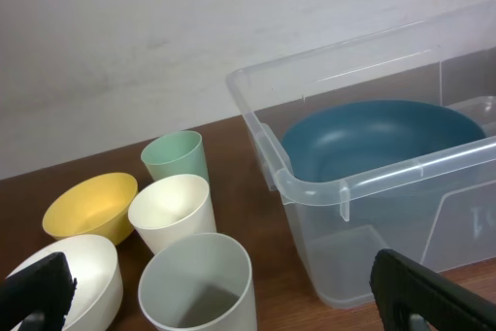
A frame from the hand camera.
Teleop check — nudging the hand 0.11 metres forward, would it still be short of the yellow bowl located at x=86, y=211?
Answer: yes
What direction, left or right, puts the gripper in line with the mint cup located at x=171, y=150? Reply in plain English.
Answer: To grasp the mint cup located at x=171, y=150, the jaws have to slide left.
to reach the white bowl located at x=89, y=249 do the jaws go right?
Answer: no
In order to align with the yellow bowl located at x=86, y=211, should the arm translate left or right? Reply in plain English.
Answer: The side of the gripper that the yellow bowl located at x=86, y=211 is on is the left.
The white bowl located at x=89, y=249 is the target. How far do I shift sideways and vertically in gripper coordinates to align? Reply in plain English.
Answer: The alignment correction needed for the white bowl located at x=89, y=249 in the end effector's frame is 0.14 metres to the left and 0.16 metres down.
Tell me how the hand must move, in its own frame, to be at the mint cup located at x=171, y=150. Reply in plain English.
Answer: In the gripper's frame, the offset from the fingertips to the mint cup located at x=171, y=150 is 0.07 metres to the left, 0.10 metres down and 0.29 metres forward.
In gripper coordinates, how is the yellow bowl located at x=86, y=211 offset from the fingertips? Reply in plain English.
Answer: The TCP reaches the yellow bowl located at x=86, y=211 after a tool-frame translation of 0.19 metres to the left, 0.18 metres down and 0.28 metres forward.
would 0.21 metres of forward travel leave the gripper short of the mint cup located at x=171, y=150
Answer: yes
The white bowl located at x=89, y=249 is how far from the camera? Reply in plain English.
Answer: The range from the camera to the white bowl located at x=89, y=249 is 0.33 metres.
